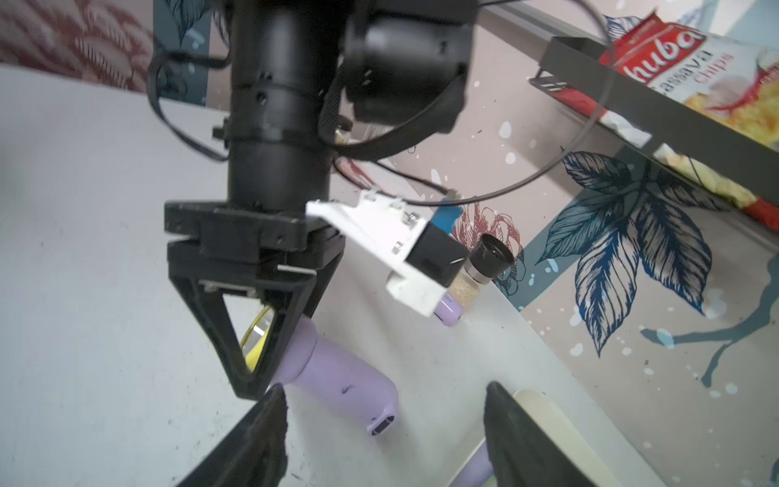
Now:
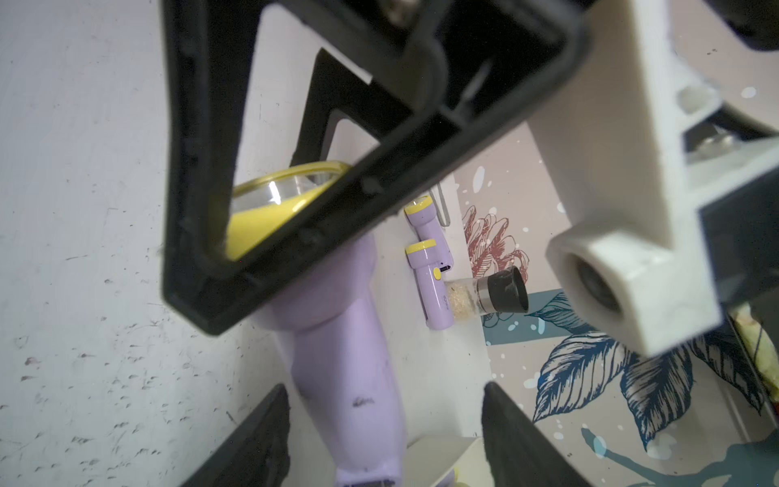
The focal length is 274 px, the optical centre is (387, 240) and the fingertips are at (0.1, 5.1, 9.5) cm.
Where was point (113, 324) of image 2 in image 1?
[184, 449]
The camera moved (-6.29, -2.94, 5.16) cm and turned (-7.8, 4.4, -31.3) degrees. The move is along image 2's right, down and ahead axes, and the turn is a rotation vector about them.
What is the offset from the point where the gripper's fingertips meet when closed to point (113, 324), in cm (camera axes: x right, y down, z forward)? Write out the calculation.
In image 1: (184, 449)
Lens distortion: small, but non-square pixels can throw off triangulation
Depth ≈ 15.4 cm
Right of the camera ≈ -15.5 cm
Down from the camera ≈ 4.4 cm
Offset = (right, down, depth) - fingertips = (-15.5, 4.4, 15.4) - (0.1, 5.1, 9.5) = (-15.6, -0.7, 5.9) cm
Between the fingers? no
